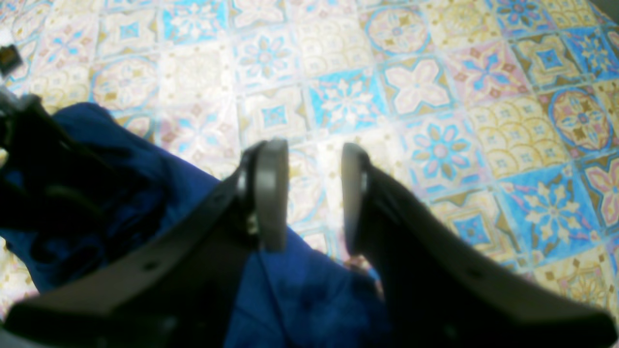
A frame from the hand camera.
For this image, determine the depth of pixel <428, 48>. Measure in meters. 0.343 meters
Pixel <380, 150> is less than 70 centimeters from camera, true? yes
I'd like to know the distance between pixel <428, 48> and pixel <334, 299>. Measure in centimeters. 32.4 centimeters
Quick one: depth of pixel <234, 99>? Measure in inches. 12.7 inches
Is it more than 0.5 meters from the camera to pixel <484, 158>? no
